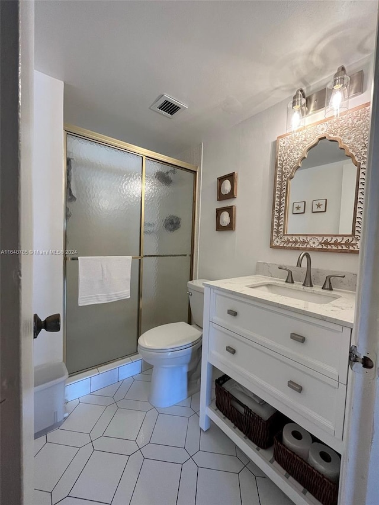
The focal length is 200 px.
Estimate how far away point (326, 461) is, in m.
0.84
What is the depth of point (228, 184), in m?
1.79
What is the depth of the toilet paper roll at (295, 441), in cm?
94.3
